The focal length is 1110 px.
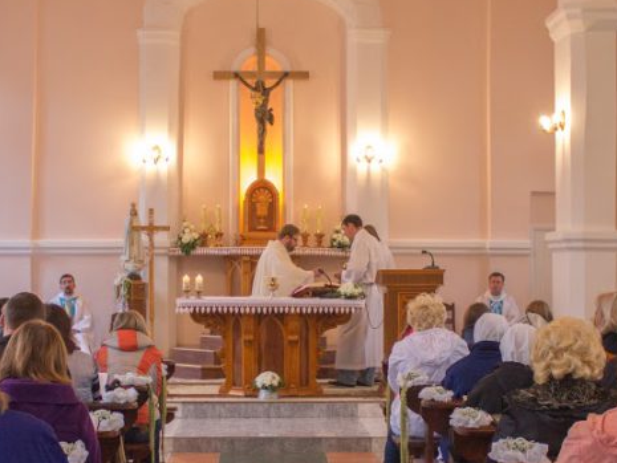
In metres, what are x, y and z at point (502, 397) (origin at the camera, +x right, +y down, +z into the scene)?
(0.97, 0.83, 5.57)

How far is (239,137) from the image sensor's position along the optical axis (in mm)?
16333

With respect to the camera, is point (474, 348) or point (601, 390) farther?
point (474, 348)

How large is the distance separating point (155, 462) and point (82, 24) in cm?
887

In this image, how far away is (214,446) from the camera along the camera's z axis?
10058mm

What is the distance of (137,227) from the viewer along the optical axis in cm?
1428

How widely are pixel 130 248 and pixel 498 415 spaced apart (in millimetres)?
9479

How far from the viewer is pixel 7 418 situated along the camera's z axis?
11.7 ft

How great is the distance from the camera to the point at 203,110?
53.5 feet

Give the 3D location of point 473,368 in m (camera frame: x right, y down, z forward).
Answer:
(0.96, 0.80, 6.52)

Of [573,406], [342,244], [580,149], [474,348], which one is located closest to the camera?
[573,406]

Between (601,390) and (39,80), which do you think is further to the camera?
(39,80)

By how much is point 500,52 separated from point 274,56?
323 cm

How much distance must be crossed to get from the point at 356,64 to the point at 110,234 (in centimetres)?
408

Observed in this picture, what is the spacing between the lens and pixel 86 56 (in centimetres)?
1524

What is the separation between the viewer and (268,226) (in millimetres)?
15926

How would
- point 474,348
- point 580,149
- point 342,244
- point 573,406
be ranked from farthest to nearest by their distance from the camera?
point 342,244 > point 580,149 > point 474,348 > point 573,406

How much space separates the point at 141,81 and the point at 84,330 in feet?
11.6

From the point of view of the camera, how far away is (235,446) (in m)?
10.1

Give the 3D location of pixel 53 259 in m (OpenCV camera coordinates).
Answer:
(-3.45, 0.38, 14.94)

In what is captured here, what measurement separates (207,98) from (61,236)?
9.98ft

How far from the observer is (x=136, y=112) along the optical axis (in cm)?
1524

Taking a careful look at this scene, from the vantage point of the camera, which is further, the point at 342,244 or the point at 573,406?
the point at 342,244
